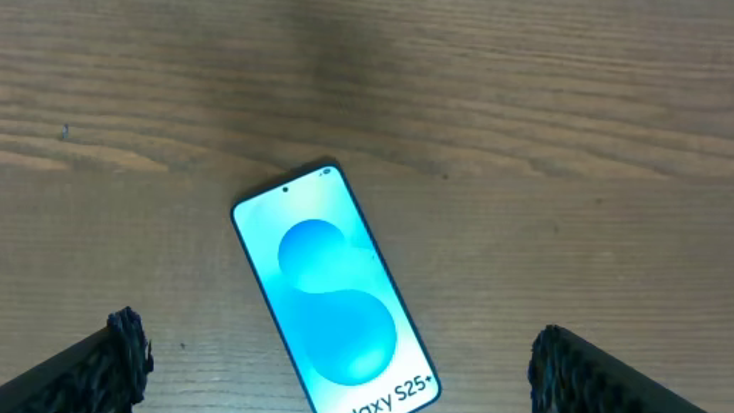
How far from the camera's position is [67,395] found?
7.2cm

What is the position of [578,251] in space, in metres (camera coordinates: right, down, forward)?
(0.141, 0.030, 0.318)

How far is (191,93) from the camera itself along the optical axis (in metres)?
0.29

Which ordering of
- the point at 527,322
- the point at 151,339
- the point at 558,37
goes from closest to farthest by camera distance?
the point at 151,339
the point at 527,322
the point at 558,37

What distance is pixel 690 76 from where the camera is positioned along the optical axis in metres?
0.36

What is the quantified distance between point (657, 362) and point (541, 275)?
0.09 m

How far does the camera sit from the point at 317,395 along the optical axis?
271mm

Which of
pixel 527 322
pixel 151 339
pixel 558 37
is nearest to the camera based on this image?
pixel 151 339

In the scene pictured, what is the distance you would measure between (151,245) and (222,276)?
0.05 meters

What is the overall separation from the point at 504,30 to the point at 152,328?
31.1cm

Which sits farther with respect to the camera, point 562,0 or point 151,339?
point 562,0

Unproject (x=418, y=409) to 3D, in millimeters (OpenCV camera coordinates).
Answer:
(30, 119, 278)

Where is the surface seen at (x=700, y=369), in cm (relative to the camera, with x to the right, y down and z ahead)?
(21.8, 10.6, 31.8)

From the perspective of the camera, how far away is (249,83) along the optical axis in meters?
0.30

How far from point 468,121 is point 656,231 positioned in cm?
15.0

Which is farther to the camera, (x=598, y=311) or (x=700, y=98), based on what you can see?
(x=700, y=98)

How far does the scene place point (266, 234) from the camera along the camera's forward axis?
0.918 ft

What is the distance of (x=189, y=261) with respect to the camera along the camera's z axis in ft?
0.91

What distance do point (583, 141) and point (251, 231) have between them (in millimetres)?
238

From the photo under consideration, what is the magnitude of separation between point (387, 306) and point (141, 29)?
0.24 metres

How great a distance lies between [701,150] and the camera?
0.35 m

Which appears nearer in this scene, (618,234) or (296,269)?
(296,269)

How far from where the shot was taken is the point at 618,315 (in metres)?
0.32
